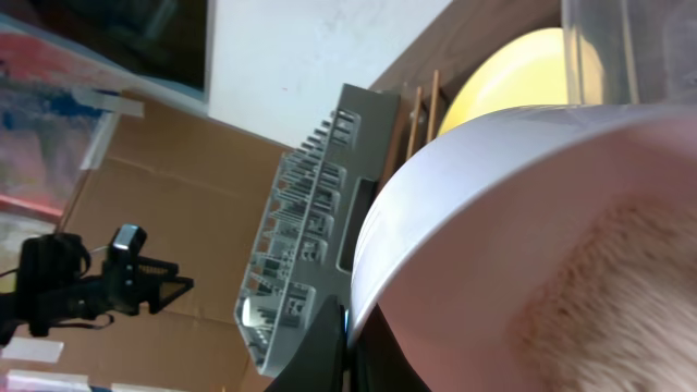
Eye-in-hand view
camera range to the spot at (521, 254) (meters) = 0.134
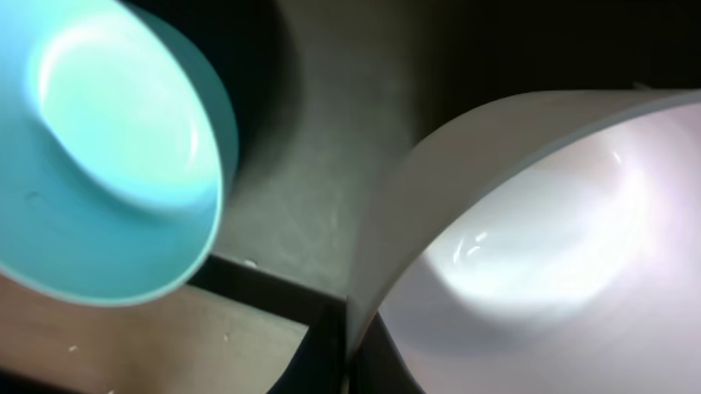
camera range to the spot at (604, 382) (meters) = 0.129
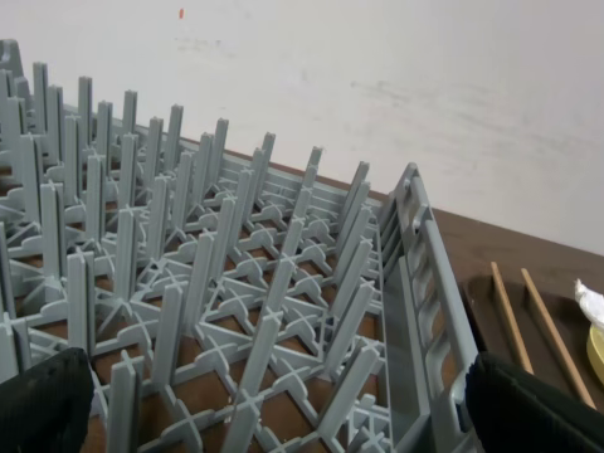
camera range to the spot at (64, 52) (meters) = 0.552
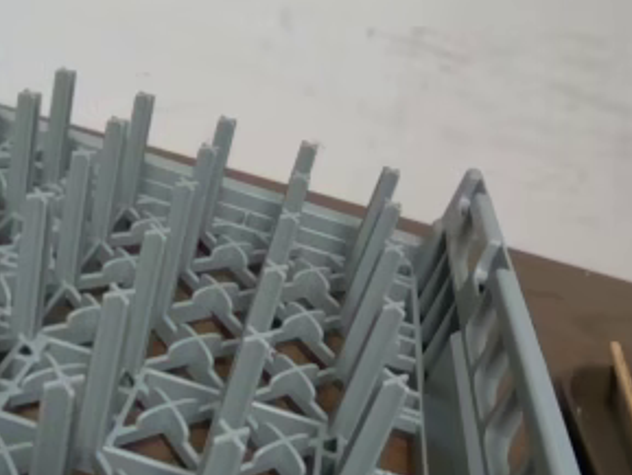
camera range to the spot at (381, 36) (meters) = 0.572
